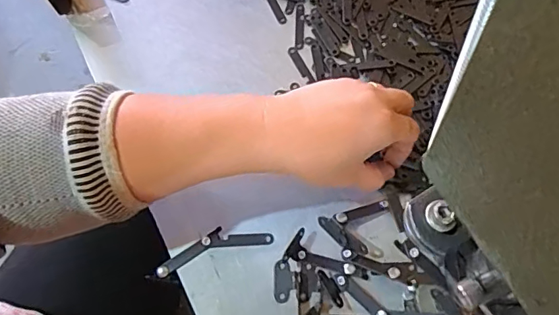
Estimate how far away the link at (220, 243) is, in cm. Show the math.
Opposite edges: (154, 273), (271, 234)
Actual size ~ 9.2 cm
Size in the image = sqrt((271 - 154)**2 + (273 - 234)**2) = 123 px
Focal length ~ 490 px
Distance = focal length * actual size / size in the image = 490 * 9.2 / 123 = 36.7 cm
